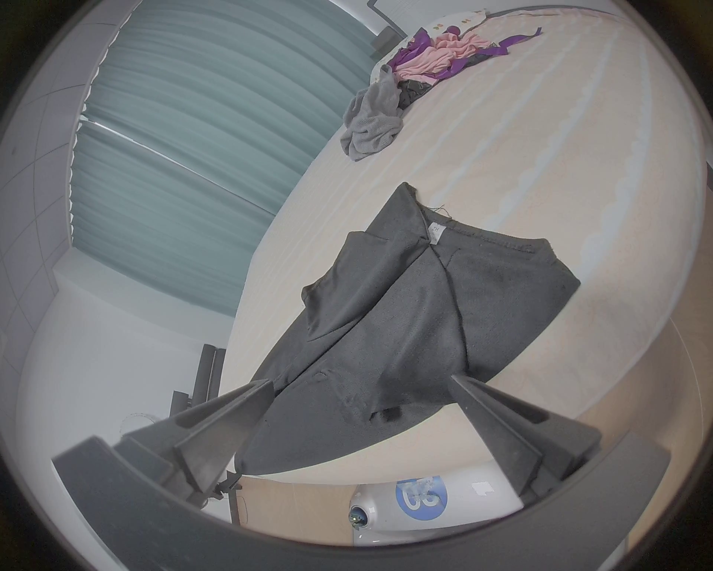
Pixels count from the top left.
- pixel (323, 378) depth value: 20.0 centimetres
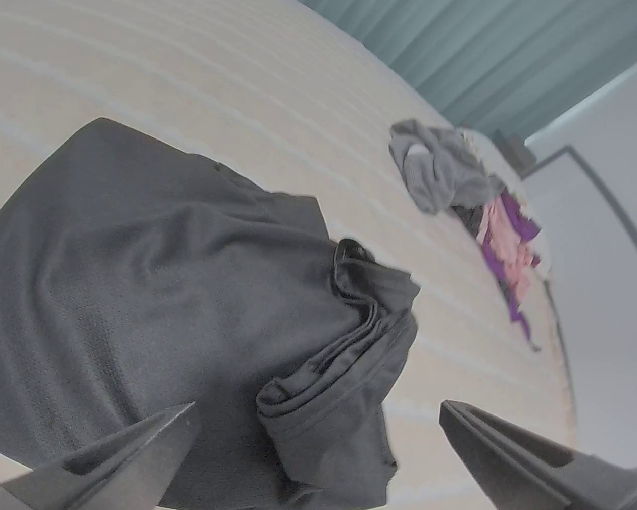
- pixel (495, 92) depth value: 121.2 centimetres
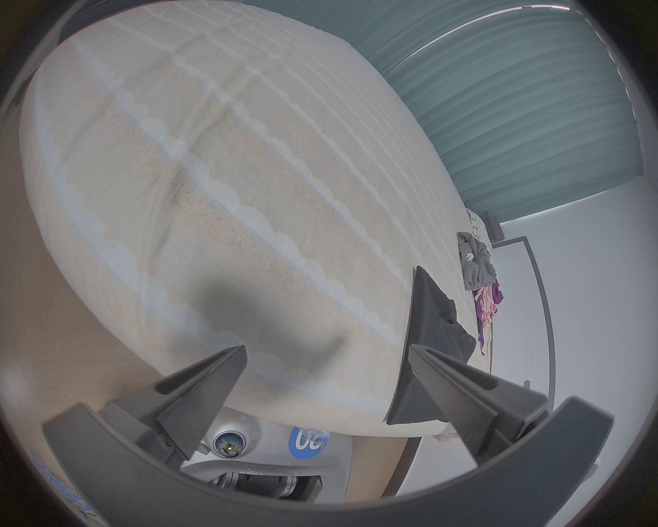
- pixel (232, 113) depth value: 11.5 centimetres
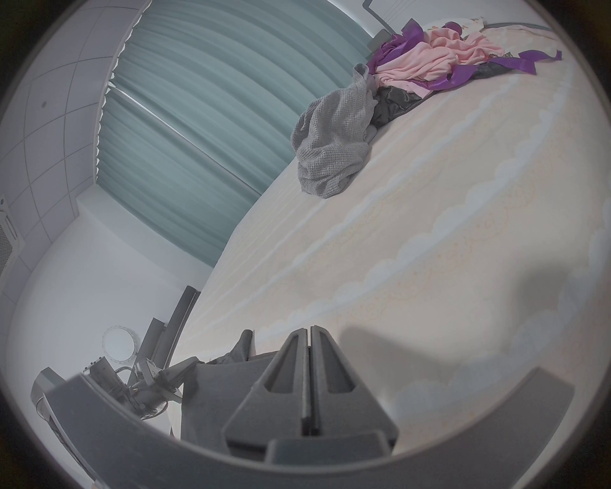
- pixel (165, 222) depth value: 185.8 centimetres
